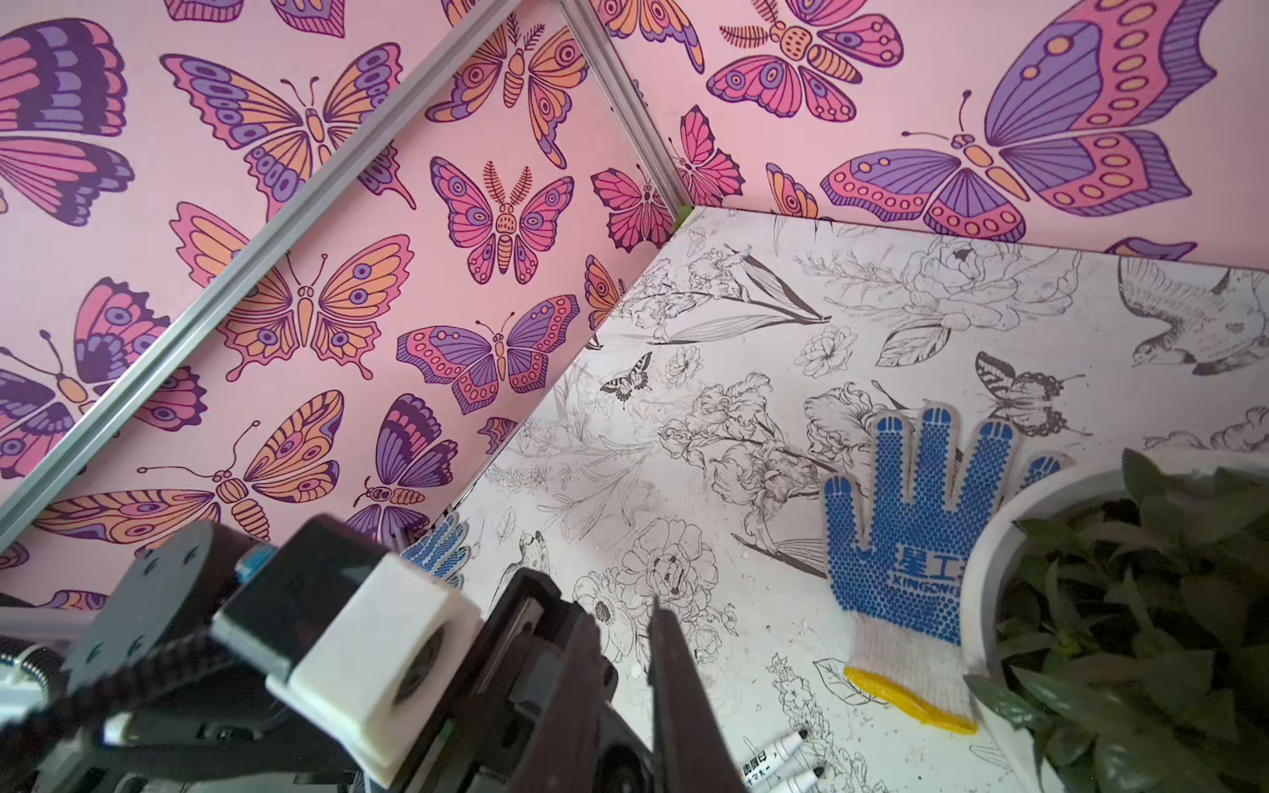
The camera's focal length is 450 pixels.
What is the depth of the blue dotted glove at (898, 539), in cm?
35.4
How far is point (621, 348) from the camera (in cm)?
67.6
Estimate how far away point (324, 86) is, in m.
0.52
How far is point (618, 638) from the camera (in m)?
0.44
